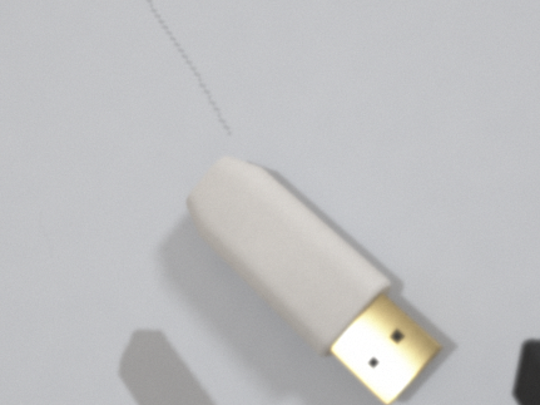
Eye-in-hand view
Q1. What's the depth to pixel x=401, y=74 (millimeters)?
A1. Approx. 120 mm

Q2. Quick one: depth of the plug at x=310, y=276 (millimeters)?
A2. Approx. 109 mm

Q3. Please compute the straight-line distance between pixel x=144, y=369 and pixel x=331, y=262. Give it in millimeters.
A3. Approx. 42 mm

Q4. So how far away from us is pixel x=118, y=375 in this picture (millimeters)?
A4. Approx. 127 mm

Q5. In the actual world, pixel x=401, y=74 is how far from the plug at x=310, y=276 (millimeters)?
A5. Approx. 39 mm

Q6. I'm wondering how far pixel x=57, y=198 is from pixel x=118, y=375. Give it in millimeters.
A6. Approx. 39 mm

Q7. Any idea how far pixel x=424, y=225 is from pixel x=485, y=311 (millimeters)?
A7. Approx. 17 mm

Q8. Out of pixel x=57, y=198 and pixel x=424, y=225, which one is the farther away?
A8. Pixel x=57, y=198

